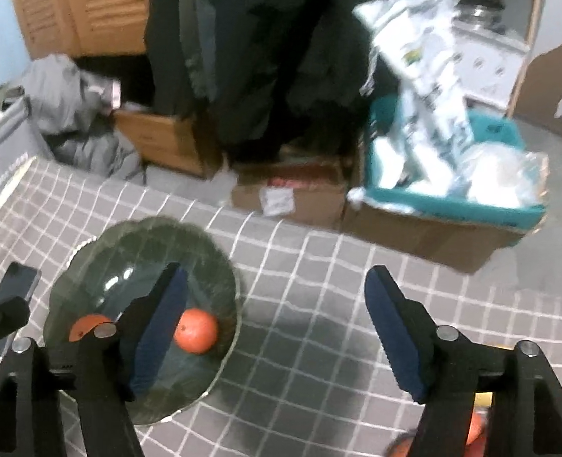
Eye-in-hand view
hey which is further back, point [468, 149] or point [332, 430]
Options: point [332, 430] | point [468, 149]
point [468, 149]
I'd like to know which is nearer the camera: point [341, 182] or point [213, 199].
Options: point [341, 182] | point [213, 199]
point [341, 182]
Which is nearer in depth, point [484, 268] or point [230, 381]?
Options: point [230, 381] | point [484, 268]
point [230, 381]
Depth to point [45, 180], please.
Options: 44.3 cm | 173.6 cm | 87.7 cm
44.3 cm
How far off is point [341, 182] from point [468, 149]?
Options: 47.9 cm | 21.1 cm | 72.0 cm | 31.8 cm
31.8 cm
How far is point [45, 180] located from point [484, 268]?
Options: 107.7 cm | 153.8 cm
107.7 cm
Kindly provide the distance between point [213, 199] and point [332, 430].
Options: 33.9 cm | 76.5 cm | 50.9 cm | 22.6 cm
76.5 cm
